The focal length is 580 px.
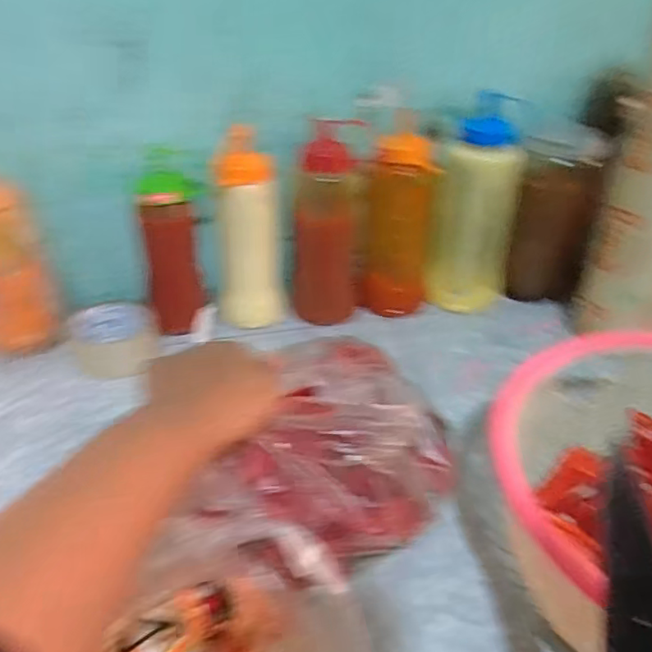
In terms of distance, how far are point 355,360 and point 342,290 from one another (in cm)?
19.1

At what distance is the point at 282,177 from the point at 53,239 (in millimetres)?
266

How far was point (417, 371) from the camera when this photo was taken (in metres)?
0.649

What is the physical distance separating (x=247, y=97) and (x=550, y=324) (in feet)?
1.443

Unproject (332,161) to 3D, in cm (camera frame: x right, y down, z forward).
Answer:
(0.8, -18.4, 64.3)

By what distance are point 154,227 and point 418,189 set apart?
300 mm

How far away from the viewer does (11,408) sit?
0.568 m

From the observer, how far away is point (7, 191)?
56.5 centimetres

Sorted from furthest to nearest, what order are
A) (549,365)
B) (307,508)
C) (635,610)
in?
(549,365), (307,508), (635,610)

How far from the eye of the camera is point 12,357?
0.618m

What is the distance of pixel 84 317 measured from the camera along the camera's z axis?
25.41 inches

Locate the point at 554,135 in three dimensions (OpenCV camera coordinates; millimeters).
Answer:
(258, -216, 651)

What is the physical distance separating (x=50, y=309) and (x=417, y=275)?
1.381 feet

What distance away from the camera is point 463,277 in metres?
0.695

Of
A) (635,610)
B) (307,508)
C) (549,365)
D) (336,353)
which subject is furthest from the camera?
(336,353)

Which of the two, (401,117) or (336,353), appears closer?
(336,353)

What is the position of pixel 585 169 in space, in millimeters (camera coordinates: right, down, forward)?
(284, -172, 633)

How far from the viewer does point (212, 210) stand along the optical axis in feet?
2.042

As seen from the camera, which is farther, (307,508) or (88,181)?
(88,181)

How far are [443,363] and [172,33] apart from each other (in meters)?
0.445

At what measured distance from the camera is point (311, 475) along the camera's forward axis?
0.387 meters

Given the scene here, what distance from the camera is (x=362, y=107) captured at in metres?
0.631
